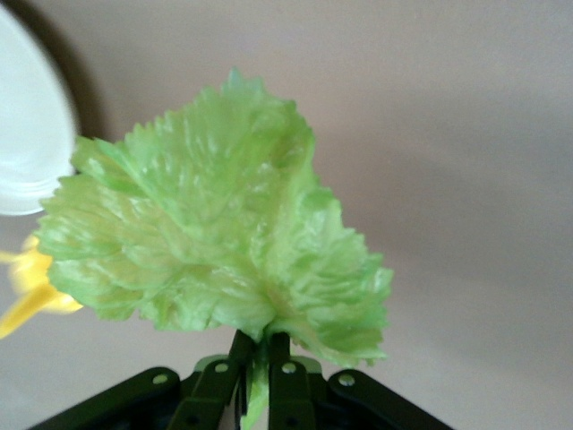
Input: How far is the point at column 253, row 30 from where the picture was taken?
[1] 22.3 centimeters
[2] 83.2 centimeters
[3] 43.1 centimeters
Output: 1
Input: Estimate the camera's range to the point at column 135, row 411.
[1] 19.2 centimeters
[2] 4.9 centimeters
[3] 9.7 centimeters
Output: 3
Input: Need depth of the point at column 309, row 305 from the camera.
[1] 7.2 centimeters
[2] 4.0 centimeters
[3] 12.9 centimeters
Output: 3
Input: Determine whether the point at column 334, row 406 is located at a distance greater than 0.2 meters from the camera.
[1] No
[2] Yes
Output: 1
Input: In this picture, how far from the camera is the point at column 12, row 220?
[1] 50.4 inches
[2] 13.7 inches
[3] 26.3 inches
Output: 2
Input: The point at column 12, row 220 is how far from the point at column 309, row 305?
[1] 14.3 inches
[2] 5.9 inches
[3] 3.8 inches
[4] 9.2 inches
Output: 1
